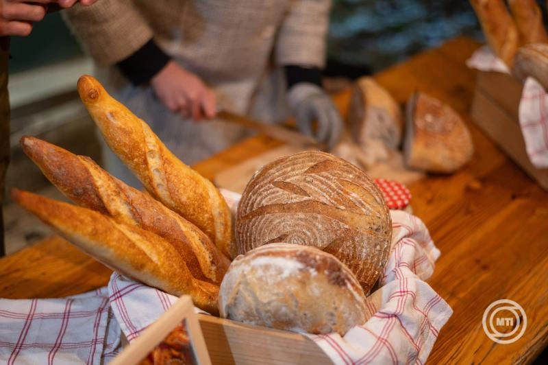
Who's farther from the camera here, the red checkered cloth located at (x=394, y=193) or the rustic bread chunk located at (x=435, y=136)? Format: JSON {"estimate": "rustic bread chunk"}
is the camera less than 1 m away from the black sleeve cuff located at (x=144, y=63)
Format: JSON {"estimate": false}
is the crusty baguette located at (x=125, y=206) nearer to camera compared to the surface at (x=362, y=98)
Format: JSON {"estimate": true}
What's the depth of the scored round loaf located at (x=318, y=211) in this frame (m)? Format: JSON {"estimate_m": 1.18}
